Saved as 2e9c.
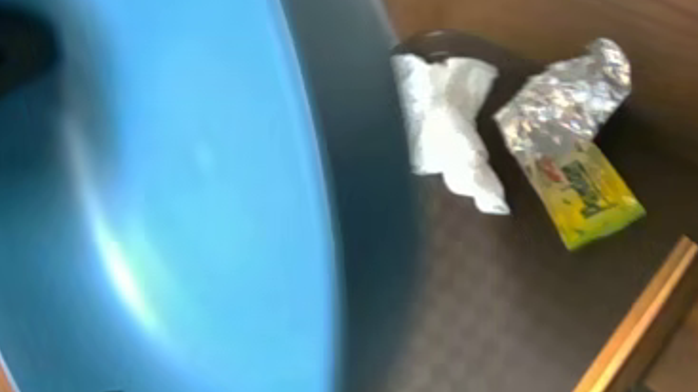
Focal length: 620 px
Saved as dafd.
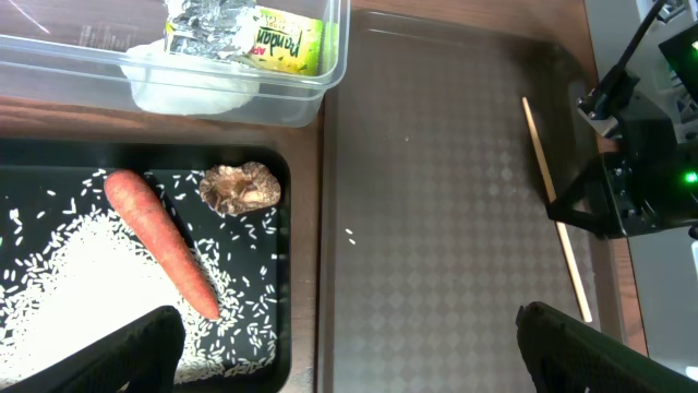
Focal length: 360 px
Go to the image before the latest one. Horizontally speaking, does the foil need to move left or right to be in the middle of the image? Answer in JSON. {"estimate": "left"}
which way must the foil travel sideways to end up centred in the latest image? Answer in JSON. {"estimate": "right"}
